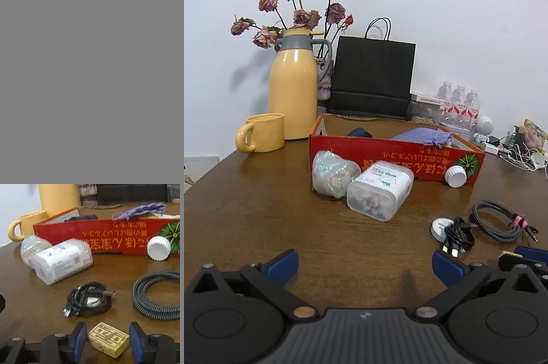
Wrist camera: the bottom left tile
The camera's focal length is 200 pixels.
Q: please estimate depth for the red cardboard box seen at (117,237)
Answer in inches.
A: 13.7 inches.
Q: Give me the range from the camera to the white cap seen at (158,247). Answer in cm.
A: 30.5 centimeters.
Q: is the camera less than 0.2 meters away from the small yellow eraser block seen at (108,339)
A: Yep.
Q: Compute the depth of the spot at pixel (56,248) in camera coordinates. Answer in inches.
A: 12.5 inches.
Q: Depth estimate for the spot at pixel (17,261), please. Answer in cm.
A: 43.0 centimeters.
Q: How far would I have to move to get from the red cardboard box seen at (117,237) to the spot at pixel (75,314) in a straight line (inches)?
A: 7.2 inches.
